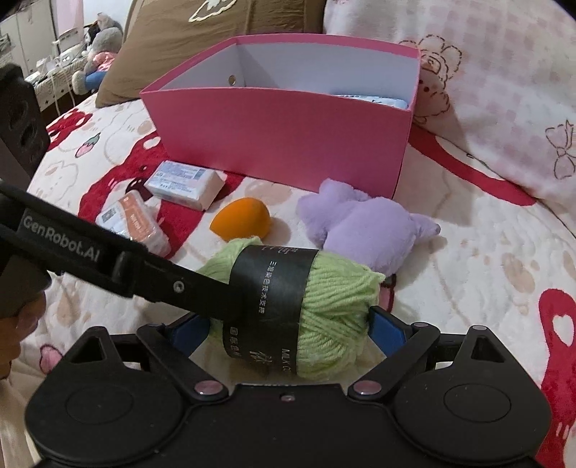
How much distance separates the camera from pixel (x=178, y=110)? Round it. About 23 cm from the camera.
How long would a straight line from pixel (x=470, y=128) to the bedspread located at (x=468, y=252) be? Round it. Around 18 cm.
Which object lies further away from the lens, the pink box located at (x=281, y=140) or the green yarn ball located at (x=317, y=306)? Probably the pink box.
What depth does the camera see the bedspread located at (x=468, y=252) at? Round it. Its depth is about 20 cm.
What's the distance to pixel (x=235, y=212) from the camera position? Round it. The camera is 22 cm from pixel (x=235, y=212).
